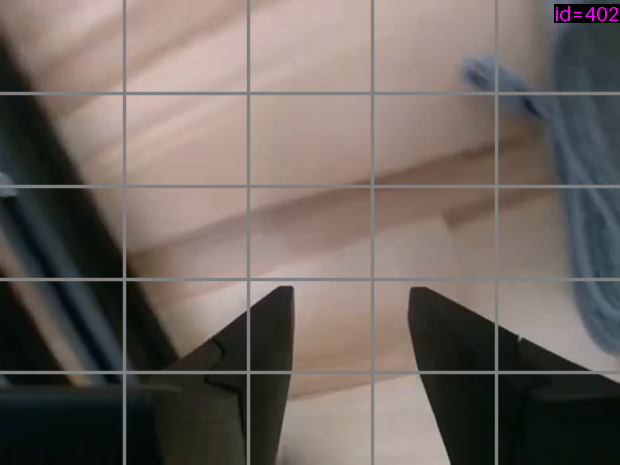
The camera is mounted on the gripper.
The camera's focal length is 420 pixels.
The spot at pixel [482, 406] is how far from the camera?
69 mm.
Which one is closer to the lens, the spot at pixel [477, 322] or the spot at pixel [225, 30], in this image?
Looks like the spot at pixel [477, 322].
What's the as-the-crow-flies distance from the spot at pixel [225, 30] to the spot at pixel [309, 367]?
Close to 105 mm.
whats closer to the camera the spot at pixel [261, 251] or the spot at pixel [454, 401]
That's the spot at pixel [454, 401].
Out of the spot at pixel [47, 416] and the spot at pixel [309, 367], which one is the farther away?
The spot at pixel [309, 367] is deeper.
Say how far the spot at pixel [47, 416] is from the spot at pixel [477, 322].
approx 72 mm
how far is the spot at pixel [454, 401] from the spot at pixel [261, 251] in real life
Close to 72 mm.
